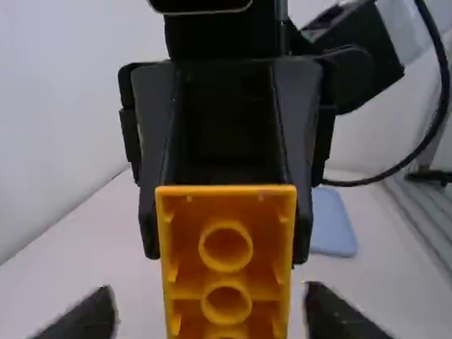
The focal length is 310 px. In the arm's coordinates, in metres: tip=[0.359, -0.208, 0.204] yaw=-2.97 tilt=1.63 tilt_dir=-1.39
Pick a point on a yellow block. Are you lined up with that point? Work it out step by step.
Yellow block: pixel (226, 235)
Spot straight below the gripper: below the picture
Gap right in the picture: about 0.004 m
Gap up in the picture: about -0.008 m (as if seen from straight overhead; perspective puts the point's pixel above the landing spot)
Picture right, in the arm's axes = (cos(yaw), sin(yaw)) = (cos(-2.97), sin(-2.97)) = (-0.985, -0.171)
Picture up, in the arm's axes = (-sin(yaw), cos(yaw)) = (0.171, -0.985)
Move = gap right * picture right + gap up * picture up = 0.004 * (-0.985, -0.171) + (-0.008) * (0.171, -0.985) = (-0.005, 0.007) m
Goal = tip + move = (0.359, -0.208) + (-0.005, 0.007) = (0.354, -0.201) m
Length of the move = sqrt((-0.005)^2 + 0.007^2) = 0.009 m
Lined up (within 0.02 m)? 0.009 < 0.02, so yes
